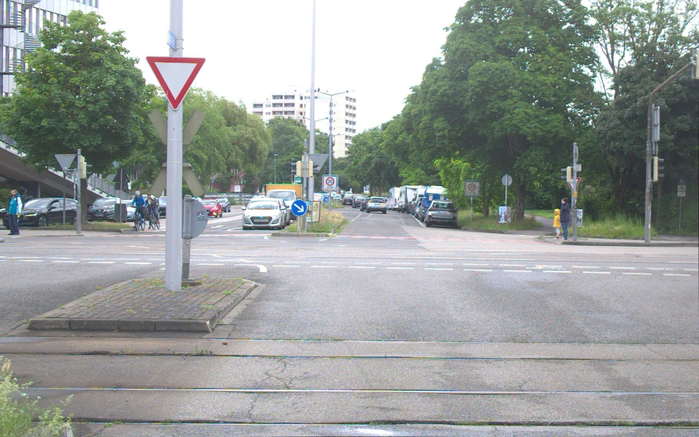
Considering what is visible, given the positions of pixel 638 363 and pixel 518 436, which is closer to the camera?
pixel 518 436

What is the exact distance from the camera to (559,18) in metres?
69.2

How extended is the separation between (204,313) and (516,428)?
6718 mm

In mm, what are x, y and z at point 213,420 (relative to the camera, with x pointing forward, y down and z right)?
(8485, 1397, -908)

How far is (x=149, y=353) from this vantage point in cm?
1190

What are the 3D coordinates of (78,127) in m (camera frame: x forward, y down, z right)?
(50.77, -3.50, -10.94)

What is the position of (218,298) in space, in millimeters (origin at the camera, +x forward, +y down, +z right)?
(16334, 1091, -1690)

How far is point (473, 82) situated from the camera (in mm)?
66237

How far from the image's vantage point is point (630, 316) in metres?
15.6

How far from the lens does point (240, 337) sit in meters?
13.4

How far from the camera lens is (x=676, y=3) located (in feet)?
221

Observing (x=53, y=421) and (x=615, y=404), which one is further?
(x=615, y=404)

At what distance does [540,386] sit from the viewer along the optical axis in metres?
10.3

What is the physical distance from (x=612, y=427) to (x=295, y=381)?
291 centimetres

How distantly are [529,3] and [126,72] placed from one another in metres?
25.0

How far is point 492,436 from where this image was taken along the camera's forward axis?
801cm

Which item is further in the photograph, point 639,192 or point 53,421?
point 639,192

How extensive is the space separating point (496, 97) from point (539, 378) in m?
55.1

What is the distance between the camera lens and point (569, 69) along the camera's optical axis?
68257mm

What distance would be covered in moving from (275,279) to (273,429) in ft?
39.6

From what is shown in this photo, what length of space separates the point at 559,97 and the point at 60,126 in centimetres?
2632

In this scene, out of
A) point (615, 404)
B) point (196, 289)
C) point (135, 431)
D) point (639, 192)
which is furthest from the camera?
point (639, 192)

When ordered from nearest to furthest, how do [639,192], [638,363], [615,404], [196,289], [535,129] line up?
[615,404], [638,363], [196,289], [535,129], [639,192]
